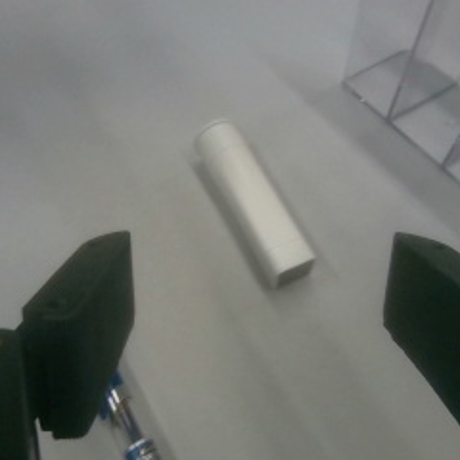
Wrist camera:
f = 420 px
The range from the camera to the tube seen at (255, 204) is 8 inches.
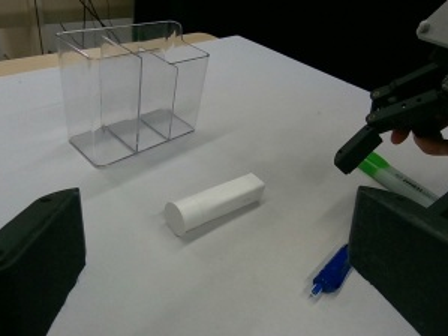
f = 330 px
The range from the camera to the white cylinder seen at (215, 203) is 10 inches.
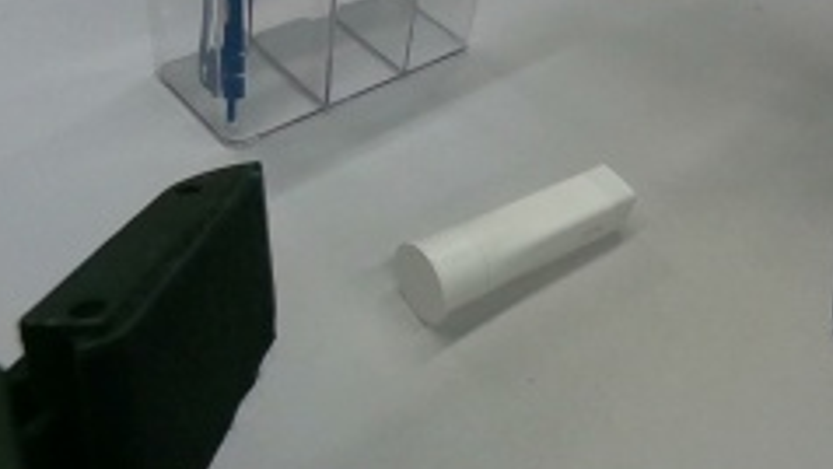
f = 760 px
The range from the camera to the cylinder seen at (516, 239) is 10 inches.
